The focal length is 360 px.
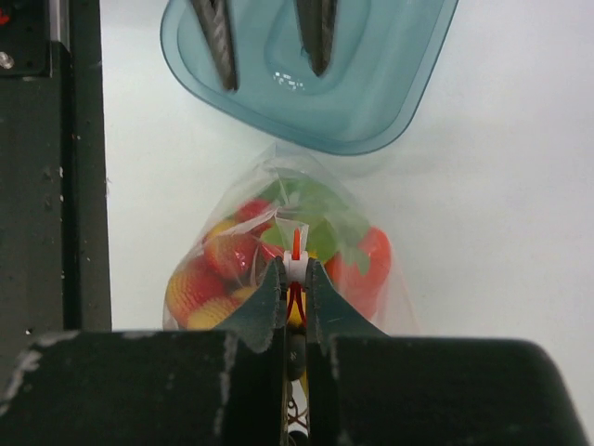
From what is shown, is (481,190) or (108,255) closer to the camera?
(108,255)

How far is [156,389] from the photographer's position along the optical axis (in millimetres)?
33

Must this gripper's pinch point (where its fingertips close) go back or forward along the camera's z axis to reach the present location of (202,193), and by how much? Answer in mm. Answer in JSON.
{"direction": "forward", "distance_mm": 240}

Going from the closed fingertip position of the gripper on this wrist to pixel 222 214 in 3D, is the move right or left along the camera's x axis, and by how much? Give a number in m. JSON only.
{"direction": "left", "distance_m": 0.077}

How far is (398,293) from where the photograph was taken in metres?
0.397

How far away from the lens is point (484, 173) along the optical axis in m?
0.434

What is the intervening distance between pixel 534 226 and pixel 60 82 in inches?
22.22

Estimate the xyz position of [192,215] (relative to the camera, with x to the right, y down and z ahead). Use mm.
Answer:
(-110, -9, 385)

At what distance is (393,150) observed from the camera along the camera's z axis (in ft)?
1.391

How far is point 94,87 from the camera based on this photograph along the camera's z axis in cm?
40.5

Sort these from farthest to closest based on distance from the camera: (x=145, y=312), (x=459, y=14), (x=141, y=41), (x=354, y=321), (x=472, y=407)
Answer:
(x=459, y=14), (x=141, y=41), (x=145, y=312), (x=354, y=321), (x=472, y=407)

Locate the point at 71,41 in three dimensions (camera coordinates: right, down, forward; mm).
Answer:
(-258, -208, 417)

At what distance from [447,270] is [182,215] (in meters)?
0.297

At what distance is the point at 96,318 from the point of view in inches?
14.33

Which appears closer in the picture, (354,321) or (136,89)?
(354,321)

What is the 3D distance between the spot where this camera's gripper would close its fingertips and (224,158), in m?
0.276

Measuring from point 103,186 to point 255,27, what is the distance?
0.248 m

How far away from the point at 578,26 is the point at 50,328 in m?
0.727

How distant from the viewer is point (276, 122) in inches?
15.71

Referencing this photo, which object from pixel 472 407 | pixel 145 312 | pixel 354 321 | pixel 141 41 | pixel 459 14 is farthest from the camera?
pixel 459 14

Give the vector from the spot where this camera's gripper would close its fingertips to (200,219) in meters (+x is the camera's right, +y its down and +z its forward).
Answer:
(-0.100, -0.021, 0.235)

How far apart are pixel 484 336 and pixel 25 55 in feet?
1.931

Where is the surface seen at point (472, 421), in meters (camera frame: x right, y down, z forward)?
(0.015, 0.017, 0.031)

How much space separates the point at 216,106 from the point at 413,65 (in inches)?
9.31

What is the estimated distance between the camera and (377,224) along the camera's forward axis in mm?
407

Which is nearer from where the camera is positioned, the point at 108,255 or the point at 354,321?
the point at 354,321

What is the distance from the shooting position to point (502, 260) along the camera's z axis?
42.0 cm
